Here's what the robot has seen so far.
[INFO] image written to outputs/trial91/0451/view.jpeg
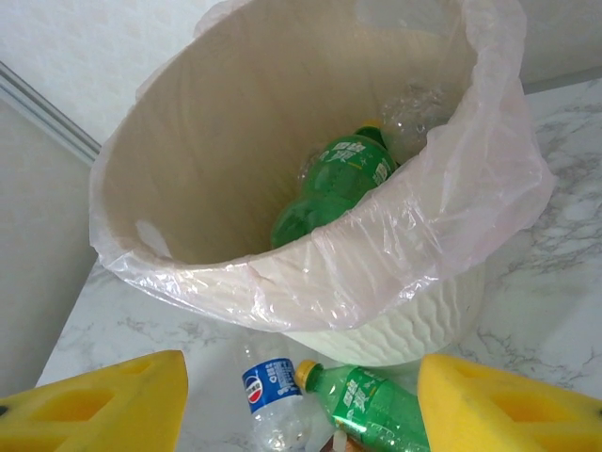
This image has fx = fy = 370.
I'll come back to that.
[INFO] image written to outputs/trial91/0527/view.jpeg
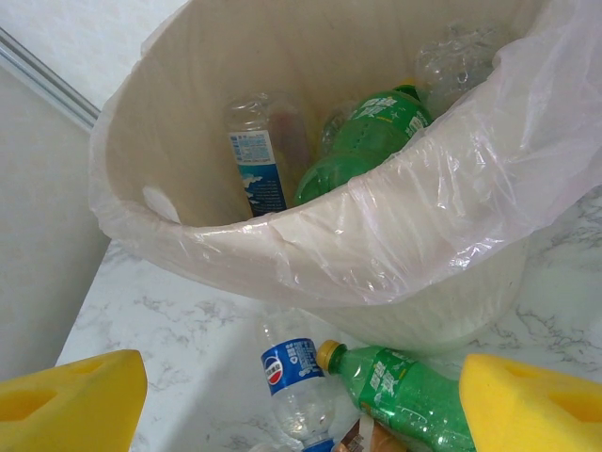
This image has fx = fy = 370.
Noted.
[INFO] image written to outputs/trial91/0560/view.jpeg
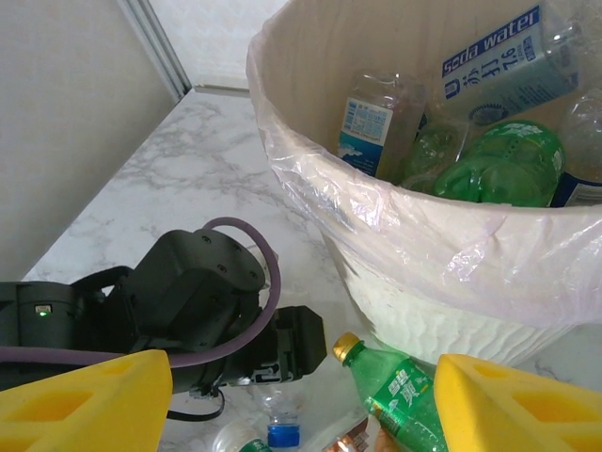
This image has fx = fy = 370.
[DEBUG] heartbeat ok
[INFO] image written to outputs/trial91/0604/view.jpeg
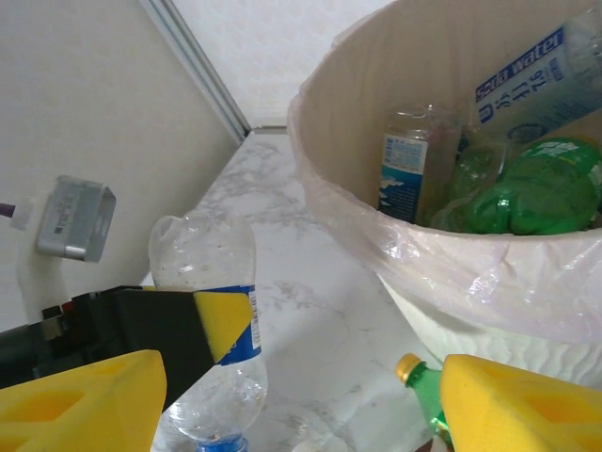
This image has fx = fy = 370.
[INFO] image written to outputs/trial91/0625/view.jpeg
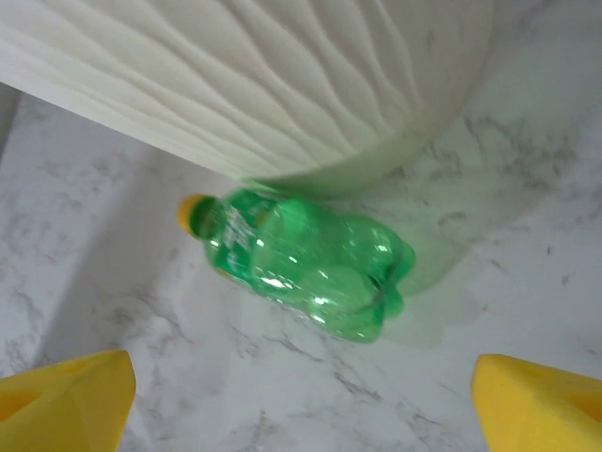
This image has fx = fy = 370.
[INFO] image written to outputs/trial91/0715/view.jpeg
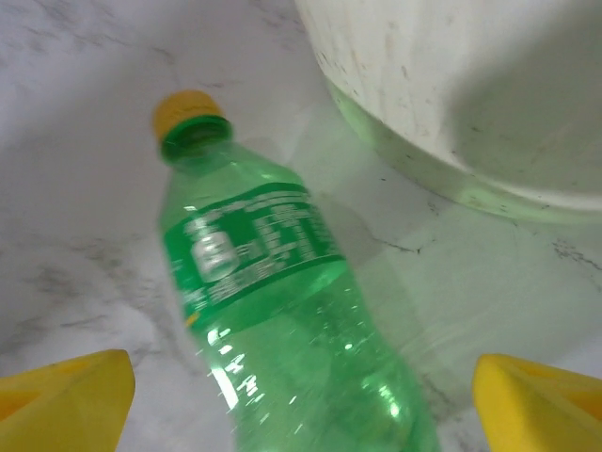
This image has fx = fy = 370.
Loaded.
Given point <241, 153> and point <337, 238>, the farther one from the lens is point <337, 238>.
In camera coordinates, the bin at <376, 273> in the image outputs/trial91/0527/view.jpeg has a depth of 14.4cm.
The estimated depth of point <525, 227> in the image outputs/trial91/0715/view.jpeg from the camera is 14.9cm.
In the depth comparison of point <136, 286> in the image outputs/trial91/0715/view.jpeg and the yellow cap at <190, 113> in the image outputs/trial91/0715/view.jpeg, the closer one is the yellow cap at <190, 113> in the image outputs/trial91/0715/view.jpeg.
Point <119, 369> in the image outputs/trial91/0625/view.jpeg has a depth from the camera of 8.7cm.
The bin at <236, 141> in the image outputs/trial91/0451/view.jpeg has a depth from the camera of 36.7cm.
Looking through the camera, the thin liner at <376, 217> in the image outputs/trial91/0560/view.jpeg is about 14.3cm away.
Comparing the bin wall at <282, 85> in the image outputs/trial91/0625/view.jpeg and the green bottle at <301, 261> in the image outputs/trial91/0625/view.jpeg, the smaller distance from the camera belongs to the bin wall.
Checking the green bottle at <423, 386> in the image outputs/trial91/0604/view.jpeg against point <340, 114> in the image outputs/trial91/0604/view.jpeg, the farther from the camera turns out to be the green bottle at <423, 386> in the image outputs/trial91/0604/view.jpeg.
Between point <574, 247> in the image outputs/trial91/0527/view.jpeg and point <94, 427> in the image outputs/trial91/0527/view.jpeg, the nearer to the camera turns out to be point <94, 427> in the image outputs/trial91/0527/view.jpeg.
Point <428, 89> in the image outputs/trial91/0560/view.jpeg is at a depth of 32.7cm.
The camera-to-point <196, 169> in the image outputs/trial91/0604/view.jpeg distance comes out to 84.6cm.
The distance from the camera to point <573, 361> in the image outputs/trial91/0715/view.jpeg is 13.5cm.
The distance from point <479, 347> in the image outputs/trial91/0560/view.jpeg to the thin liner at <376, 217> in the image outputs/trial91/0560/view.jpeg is 16.8cm.
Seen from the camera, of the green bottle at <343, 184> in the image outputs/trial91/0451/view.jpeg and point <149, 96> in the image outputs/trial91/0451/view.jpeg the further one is point <149, 96> in the image outputs/trial91/0451/view.jpeg.
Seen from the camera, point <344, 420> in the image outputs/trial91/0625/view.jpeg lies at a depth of 20.8cm.
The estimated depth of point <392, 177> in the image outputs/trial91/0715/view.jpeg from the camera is 16.6cm.
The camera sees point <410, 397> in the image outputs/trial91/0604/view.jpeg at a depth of 39.2cm.
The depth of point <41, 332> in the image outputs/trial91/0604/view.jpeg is 15.9cm.
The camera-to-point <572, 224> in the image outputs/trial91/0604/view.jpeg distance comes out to 20.4cm.
